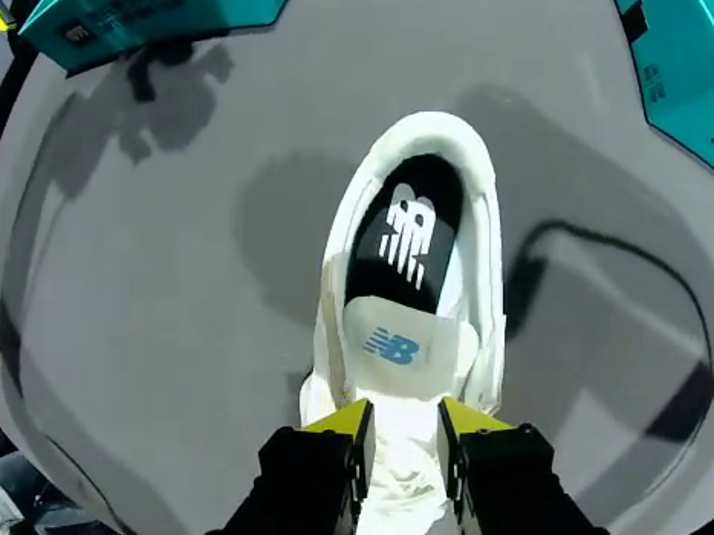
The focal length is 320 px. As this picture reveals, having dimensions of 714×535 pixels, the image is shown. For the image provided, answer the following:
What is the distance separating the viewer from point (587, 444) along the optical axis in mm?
210

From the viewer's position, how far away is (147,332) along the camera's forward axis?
0.786 feet

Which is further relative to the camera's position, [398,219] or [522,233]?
[522,233]

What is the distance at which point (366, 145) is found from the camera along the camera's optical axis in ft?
0.767

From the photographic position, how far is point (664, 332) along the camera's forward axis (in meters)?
0.208

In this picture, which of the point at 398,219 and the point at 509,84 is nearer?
the point at 398,219

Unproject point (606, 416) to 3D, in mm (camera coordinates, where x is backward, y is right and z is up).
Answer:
(-210, 225, -138)

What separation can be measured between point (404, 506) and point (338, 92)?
0.290 metres

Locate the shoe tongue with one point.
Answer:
[393, 347]

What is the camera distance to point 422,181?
18.0cm

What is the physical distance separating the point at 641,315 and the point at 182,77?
1.634 feet

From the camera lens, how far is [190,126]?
245mm

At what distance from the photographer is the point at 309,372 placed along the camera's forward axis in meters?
0.229

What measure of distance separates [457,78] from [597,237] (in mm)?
180

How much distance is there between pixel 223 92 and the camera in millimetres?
244

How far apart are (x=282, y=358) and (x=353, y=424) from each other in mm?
156

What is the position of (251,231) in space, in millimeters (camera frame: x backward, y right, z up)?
(-237, -80, 27)

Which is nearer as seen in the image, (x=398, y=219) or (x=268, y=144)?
(x=398, y=219)
